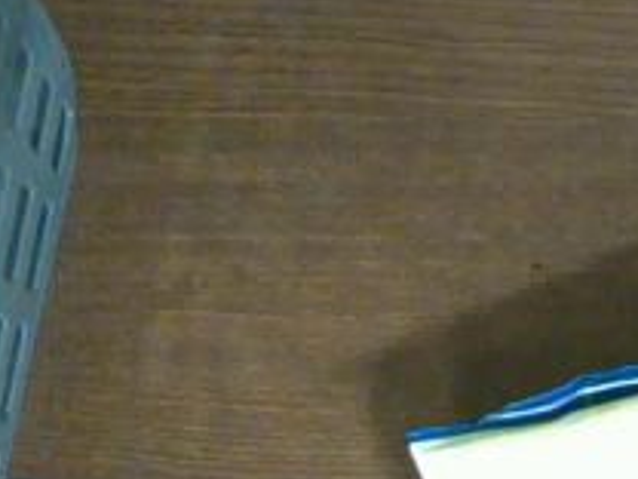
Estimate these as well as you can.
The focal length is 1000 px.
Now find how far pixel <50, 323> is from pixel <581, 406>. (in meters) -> They're about 0.186 m apart.
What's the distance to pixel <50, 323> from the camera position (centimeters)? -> Roughly 37.6 cm.
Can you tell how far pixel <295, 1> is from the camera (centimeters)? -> 39.1 cm from the camera.
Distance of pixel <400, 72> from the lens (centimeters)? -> It's about 38.0 cm away.
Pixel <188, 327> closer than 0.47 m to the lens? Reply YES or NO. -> YES.
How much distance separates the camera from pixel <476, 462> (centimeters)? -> I'd say 31.9 cm.
